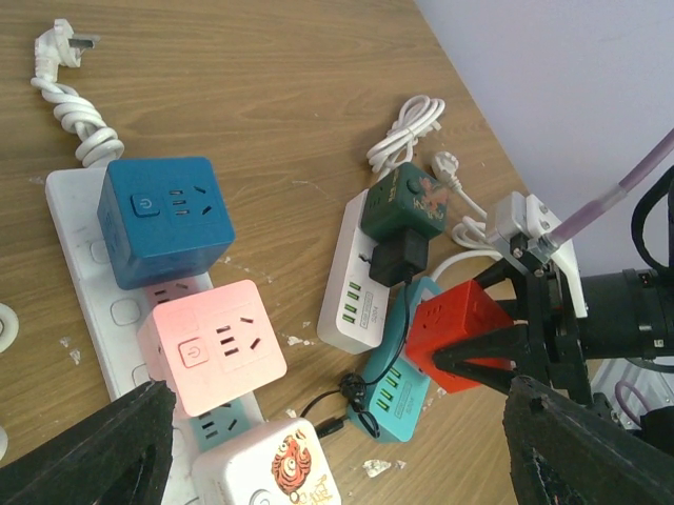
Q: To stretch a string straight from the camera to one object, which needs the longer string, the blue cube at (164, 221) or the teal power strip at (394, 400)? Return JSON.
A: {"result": "the teal power strip"}
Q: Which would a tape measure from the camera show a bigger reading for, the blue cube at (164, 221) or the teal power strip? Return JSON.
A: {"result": "the teal power strip"}
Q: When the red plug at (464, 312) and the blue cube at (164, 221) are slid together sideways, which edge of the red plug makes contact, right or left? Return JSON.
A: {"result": "left"}
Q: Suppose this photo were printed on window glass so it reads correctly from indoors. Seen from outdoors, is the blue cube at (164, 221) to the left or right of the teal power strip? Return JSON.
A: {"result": "right"}
